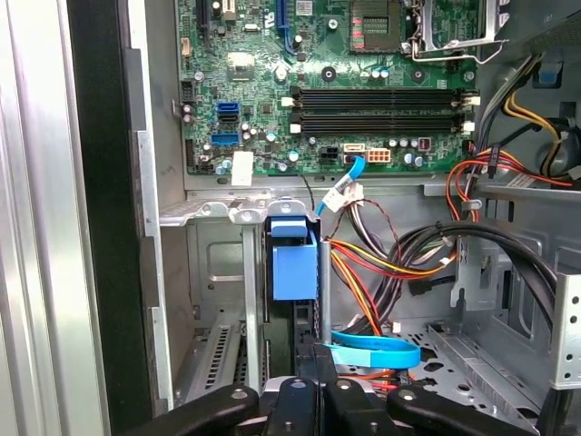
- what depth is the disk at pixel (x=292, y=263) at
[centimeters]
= 17.0
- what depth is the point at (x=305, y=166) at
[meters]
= 0.303
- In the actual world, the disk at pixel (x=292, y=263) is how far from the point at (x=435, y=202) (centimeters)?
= 20.7
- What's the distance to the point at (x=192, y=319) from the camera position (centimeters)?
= 30.4
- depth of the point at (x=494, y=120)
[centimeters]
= 31.6
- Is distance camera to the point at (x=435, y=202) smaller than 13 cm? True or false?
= False
